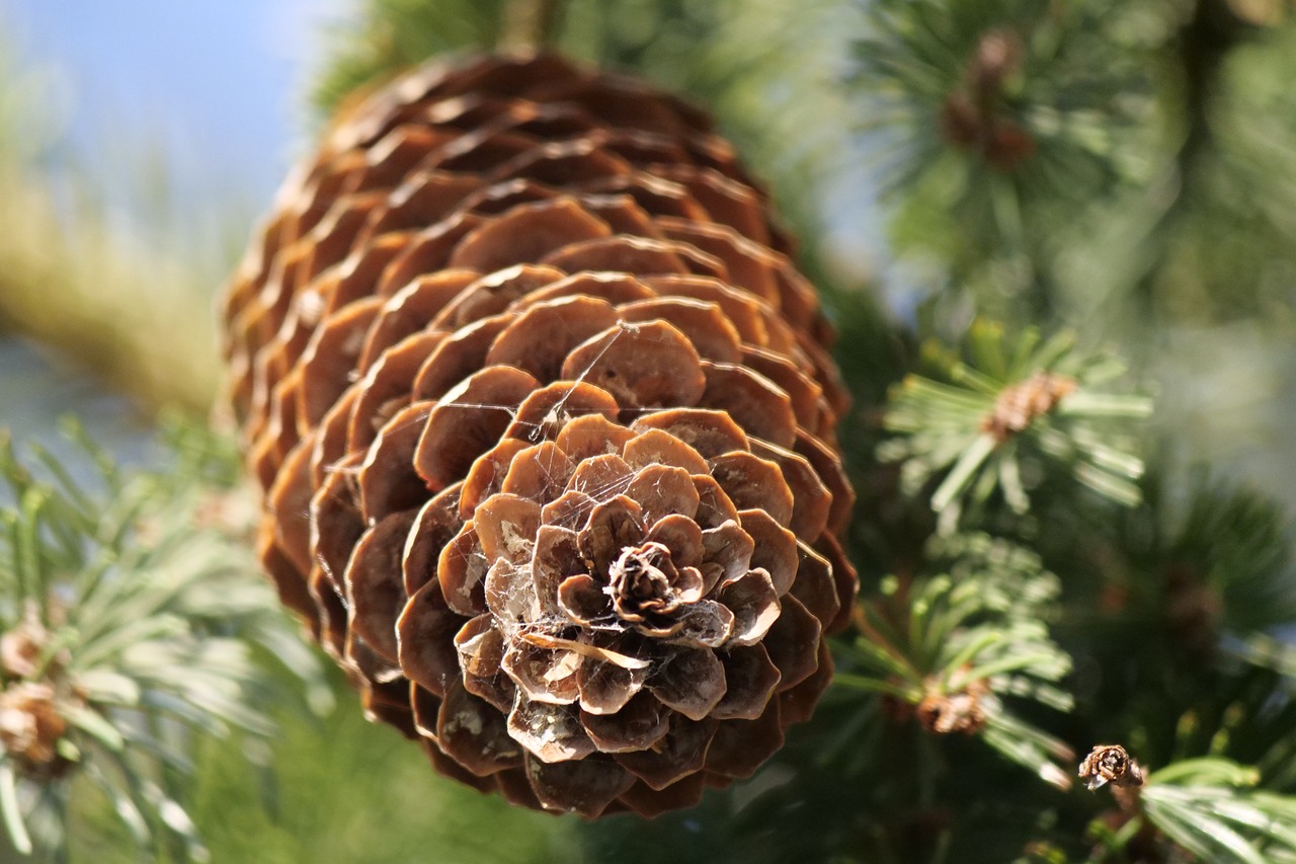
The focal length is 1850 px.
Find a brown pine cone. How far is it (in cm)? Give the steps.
Location: (547, 436)
Opposite edges: (422, 68), (671, 804)
Apparent size = √((671 - 422)² + (804 - 68)²) = 777 px
Physical size ≈ 8.2 cm
Depth = focal length · physical size / apparent size = 1850 · 8.2 / 777 = 19.5 cm
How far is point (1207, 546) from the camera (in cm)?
23.8
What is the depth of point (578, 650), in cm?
17.6
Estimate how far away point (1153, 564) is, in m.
0.239
